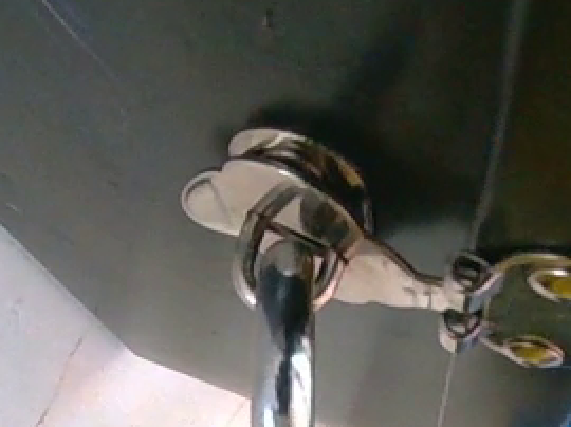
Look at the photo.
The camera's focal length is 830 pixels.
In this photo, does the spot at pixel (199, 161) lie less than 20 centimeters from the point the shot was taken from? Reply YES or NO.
YES
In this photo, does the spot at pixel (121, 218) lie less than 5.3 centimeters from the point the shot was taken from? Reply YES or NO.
NO
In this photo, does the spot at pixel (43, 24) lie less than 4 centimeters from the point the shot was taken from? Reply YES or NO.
NO
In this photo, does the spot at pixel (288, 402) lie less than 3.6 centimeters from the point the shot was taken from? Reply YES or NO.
NO
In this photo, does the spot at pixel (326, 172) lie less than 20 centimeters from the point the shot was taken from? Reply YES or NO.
YES
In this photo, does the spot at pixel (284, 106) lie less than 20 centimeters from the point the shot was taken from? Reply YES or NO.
YES
